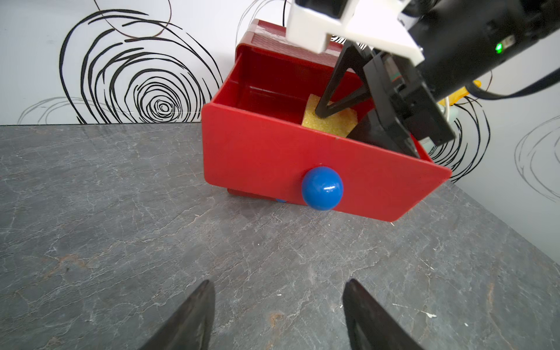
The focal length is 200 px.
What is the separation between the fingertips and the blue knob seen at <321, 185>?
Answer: 7.0 cm
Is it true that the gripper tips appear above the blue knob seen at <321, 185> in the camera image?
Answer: No
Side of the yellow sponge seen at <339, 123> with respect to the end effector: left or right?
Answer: Right
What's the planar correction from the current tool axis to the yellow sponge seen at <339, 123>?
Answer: 7.8 cm right, 3.2 cm up
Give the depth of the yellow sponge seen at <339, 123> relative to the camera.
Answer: 25.0 cm
